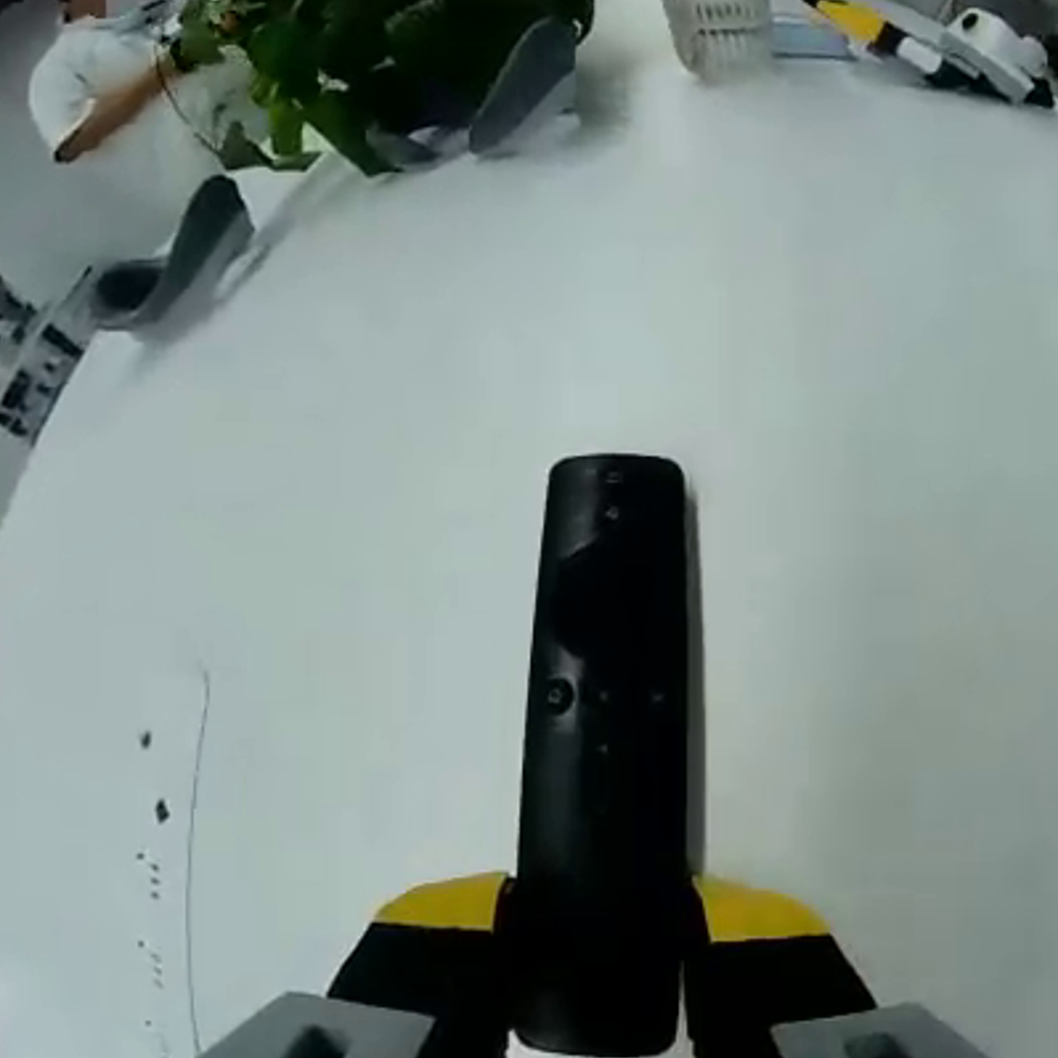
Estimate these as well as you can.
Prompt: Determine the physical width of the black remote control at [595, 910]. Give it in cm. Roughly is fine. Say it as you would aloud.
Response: three centimetres

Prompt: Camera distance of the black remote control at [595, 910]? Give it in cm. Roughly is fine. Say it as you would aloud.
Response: ten centimetres

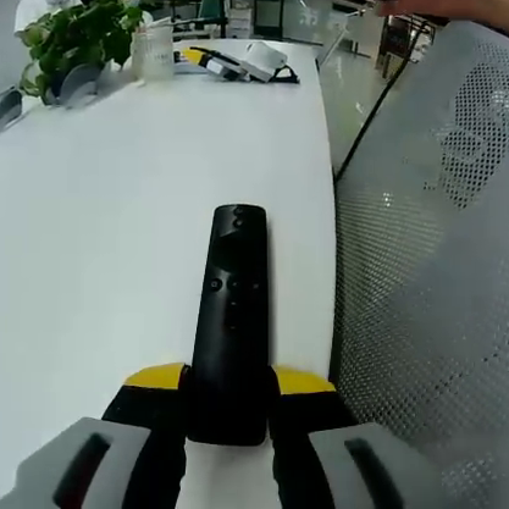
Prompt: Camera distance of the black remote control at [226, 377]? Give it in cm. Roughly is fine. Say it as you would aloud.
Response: ten centimetres

